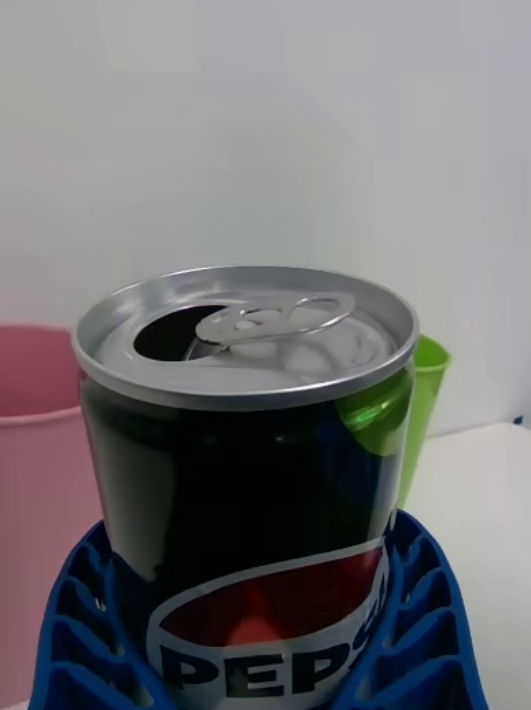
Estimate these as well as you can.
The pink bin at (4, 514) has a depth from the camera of 313 mm.
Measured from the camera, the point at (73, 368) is 430 mm away.
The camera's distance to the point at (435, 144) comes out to 618 mm.
